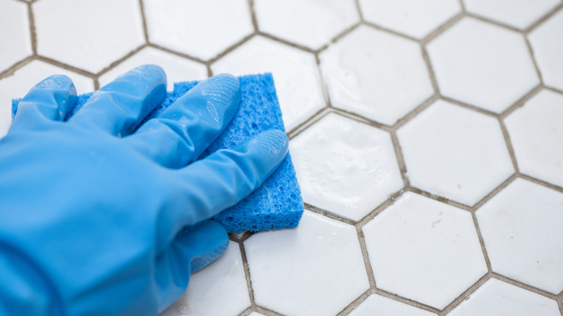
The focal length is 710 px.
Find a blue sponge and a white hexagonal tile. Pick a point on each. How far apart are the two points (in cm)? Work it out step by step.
Blue sponge: at (246, 125), depth ≈ 40.2 cm
White hexagonal tile: at (424, 249), depth ≈ 41.4 cm
Difference across the image ≈ 12.7 cm
Depth difference = 41.4 - 40.2 = 1.2 cm
Straight-line distance = √(difference across the image² + depth difference²) = √(12.7² + 1.2²) = 12.8 cm
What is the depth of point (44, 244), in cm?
32.5
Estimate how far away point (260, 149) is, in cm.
38.2
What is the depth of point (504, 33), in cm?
46.3
